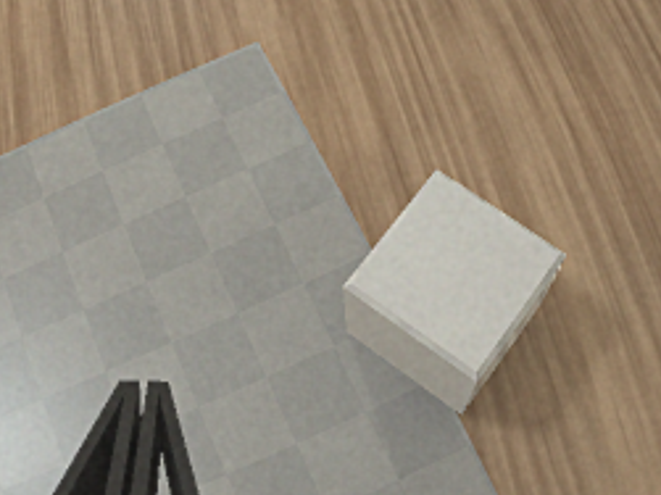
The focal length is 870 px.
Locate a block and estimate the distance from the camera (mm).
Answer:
[449,290], 189 mm

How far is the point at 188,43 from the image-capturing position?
264mm

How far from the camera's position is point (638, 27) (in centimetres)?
25.9

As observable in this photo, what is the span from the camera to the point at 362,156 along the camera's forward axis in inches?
9.67

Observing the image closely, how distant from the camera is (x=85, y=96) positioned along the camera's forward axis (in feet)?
0.848

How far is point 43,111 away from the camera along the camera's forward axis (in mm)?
257

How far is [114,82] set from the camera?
0.260 meters
